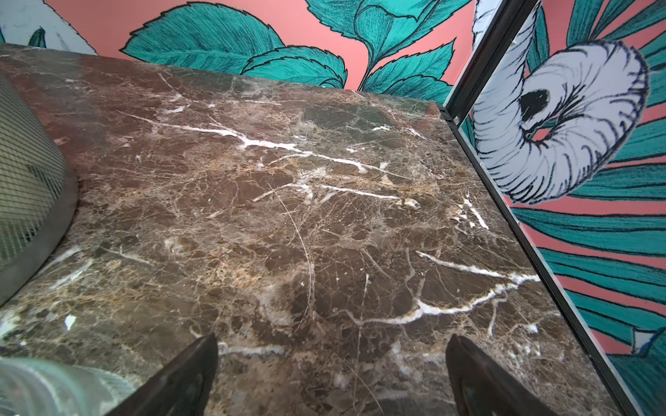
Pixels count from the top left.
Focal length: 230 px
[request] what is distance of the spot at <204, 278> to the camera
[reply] 169 mm
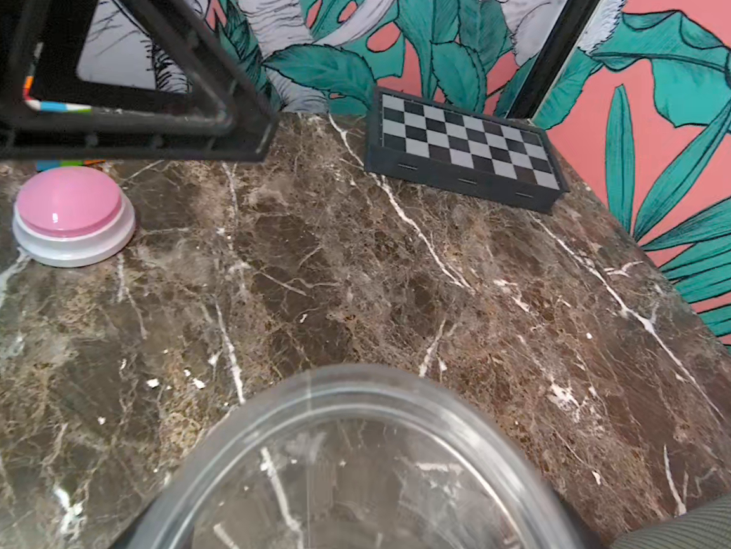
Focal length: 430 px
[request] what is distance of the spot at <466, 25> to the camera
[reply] 592 mm
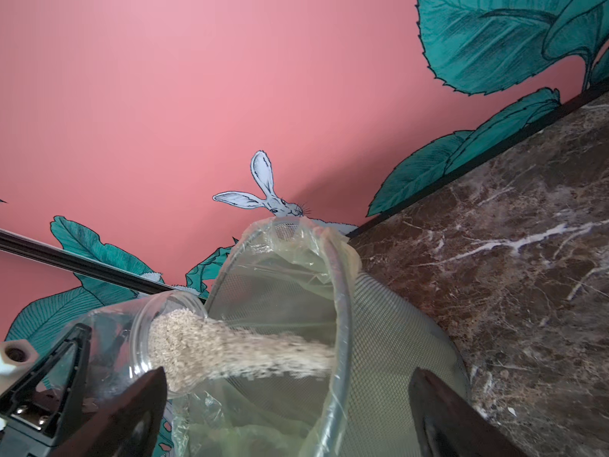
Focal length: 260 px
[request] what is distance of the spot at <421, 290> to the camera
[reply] 439 mm
